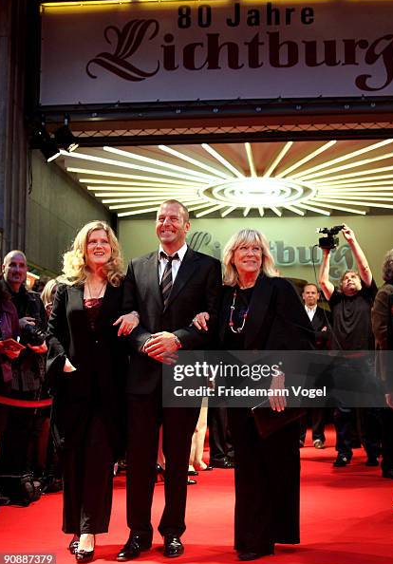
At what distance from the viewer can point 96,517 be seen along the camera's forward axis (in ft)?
10.7

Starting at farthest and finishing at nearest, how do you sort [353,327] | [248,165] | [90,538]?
[248,165] > [353,327] > [90,538]

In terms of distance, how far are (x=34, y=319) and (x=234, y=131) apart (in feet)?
15.6

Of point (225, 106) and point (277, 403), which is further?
point (225, 106)

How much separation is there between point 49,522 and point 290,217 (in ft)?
36.0

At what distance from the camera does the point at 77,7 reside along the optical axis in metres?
8.30

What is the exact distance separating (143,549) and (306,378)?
41.5 inches

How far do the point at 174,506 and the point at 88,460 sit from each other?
17.0 inches

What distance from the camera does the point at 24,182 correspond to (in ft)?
28.3

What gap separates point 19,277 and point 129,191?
24.0ft

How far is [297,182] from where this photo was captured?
429 inches

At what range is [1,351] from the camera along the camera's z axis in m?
4.21

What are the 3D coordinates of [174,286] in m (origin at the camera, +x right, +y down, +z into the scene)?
(-0.10, 0.02, 3.44)

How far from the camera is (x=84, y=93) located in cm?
825

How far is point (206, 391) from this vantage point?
3449 millimetres

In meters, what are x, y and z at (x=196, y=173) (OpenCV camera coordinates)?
(-0.01, -1.50, 10.29)

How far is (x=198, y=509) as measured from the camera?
14.5ft

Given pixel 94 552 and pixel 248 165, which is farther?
pixel 248 165

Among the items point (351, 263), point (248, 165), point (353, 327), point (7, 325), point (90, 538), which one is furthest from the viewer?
point (351, 263)

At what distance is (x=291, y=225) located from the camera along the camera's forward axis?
47.1ft

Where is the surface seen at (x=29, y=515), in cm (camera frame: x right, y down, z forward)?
(-96, 134, 430)

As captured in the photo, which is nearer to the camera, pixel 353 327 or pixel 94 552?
pixel 94 552

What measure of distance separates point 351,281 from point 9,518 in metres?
3.39
